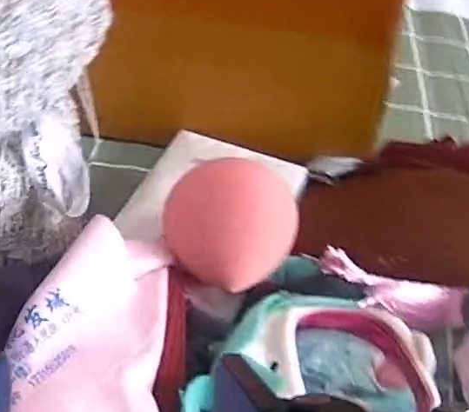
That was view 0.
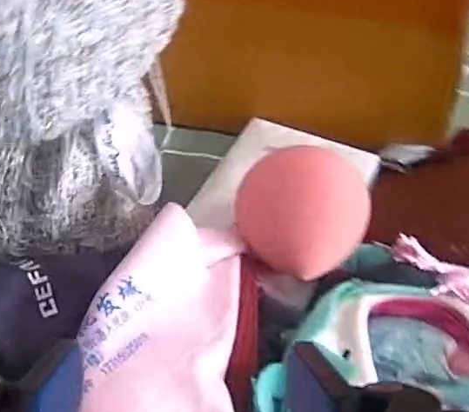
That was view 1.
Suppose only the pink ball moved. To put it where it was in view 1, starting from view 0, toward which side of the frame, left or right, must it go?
Right
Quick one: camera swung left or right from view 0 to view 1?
Left
